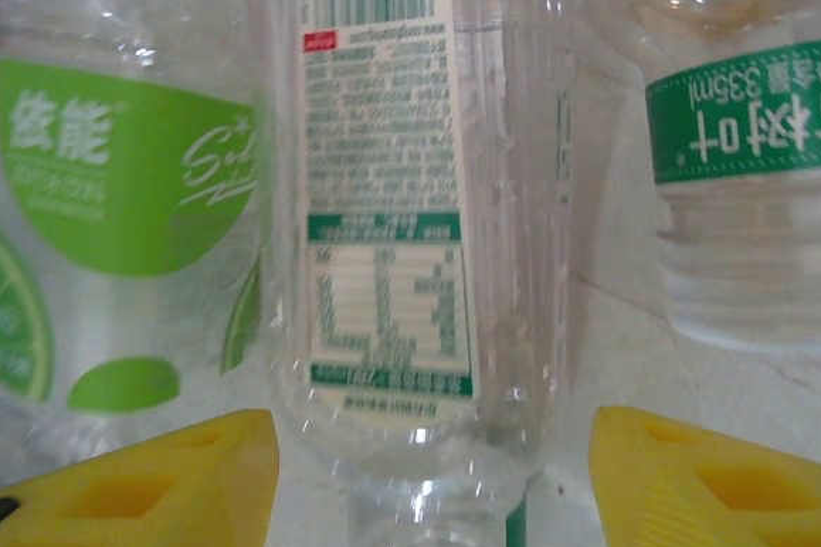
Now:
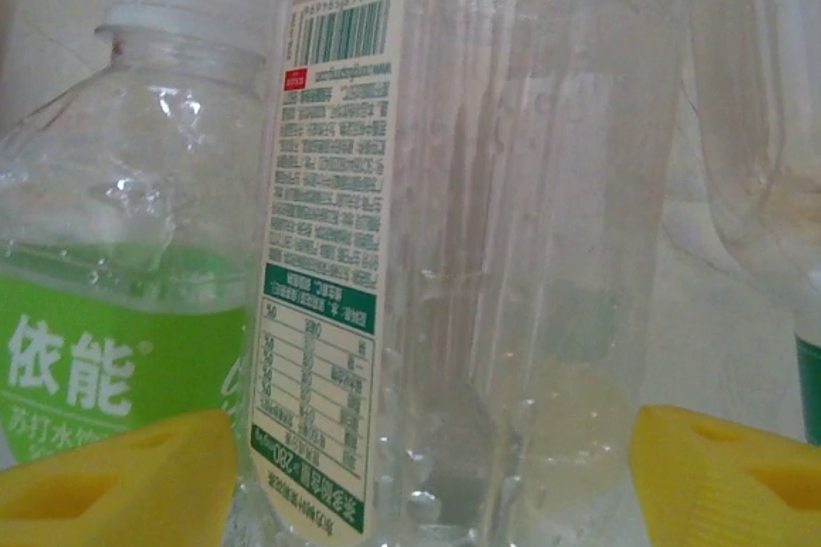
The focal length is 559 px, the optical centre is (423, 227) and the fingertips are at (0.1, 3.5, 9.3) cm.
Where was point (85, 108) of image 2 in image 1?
out of view
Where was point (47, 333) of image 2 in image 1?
[43, 101]
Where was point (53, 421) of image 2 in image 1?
[46, 173]
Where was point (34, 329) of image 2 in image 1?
[33, 99]
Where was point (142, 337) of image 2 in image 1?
[119, 99]
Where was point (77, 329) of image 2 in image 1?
[66, 96]
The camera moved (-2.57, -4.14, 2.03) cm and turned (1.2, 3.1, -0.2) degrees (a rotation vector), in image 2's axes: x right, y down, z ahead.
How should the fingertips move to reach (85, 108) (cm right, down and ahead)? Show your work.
Match in image 1: out of view, so can't triangulate
Estimated depth: about 10.5 cm
Right of the camera = (x - centre x) * depth / focal length = (85 - 423) * 10.5 / 559 = -6.3 cm
Down from the camera = (y - centre y) * depth / focal length = (108 - 227) * 10.5 / 559 = -2.2 cm
From the fingertips = (right, down, depth) - fingertips = (-6.3, -2.2, 10.5) - (0.1, 3.5, 9.3) = (-6.4, -5.7, 1.2) cm
Would closing now pinch that exact spot? no
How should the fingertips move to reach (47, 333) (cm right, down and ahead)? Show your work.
Match in image 1: (43, 101)
Lens distortion: small
Corrected for the turn = (43, 101) rotated by (-1.2, -3.1, 0.2) degrees = (-1, 107)
Disparity in y = 107 - 333 = -226 px
Pixels from centre = 107 - 227 = -120 px
Depth = (focal length * move down - pixels from centre * move ahead) / disparity = (559 * (-4.14) - (-120) * 2.03) / (-226) = (-2314.26 - (-243.6)) / (-226) = -2070.66 / (-226) = 9.2 cm
Right of the camera = (x - centre x) * depth / focal length = (47 - 423) * 9.2 / 559 = -6.2 cm
Down from the camera = (y - centre y) * depth / focal length = (333 - 227) * 9.2 / 559 = 1.7 cm
From the fingertips = (right, down, depth) - fingertips = (-6.2, 1.7, 9.2) - (0.1, 3.5, 9.3) = (-6.3, -1.8, -0.1) cm
Would closing now pinch that exact spot? no
